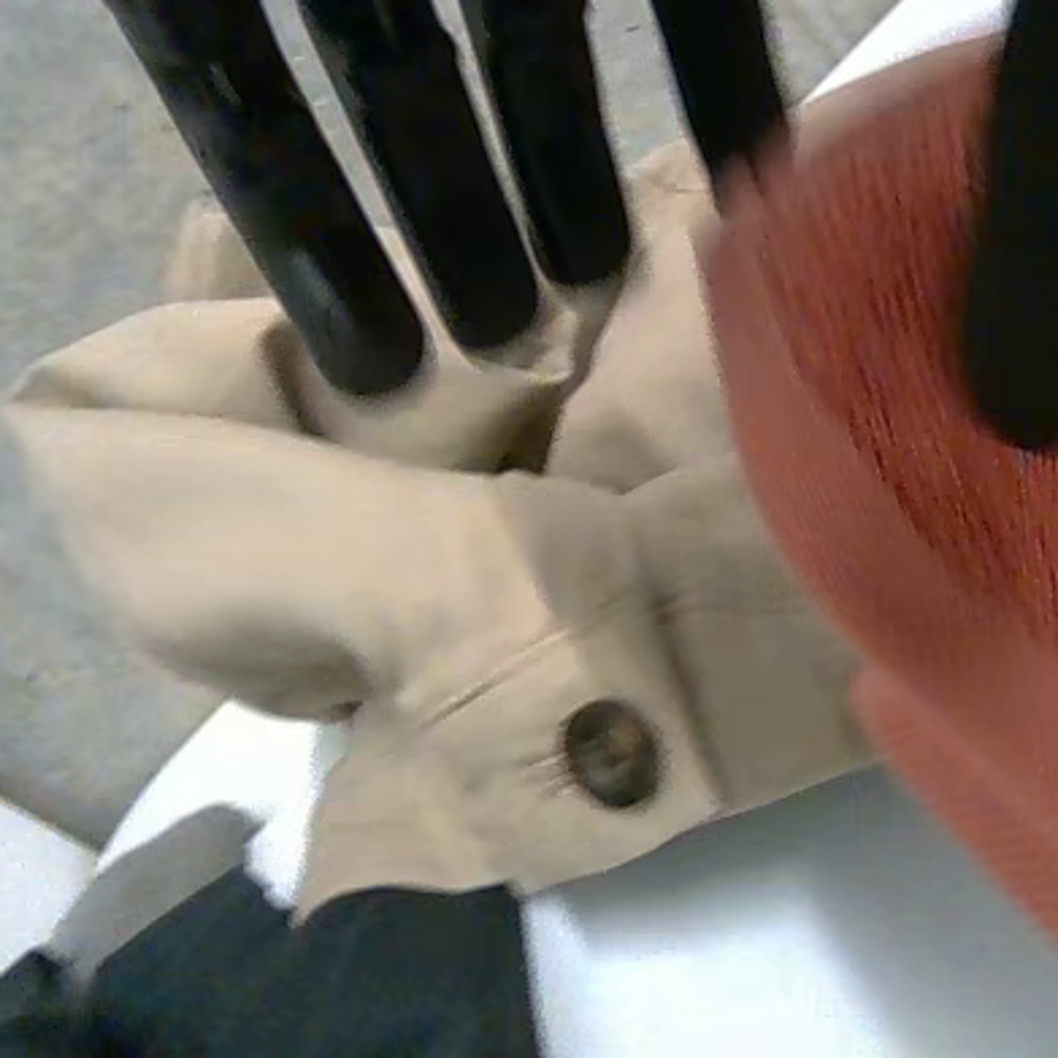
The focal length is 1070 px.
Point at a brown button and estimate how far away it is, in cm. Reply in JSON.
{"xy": [607, 740], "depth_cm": 17.6}
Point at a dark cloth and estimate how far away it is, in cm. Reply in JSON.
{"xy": [396, 975], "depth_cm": 21.3}
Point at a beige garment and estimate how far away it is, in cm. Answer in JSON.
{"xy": [326, 556], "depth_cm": 22.0}
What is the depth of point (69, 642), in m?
0.515
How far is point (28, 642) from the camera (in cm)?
51.0
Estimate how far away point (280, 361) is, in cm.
28.2
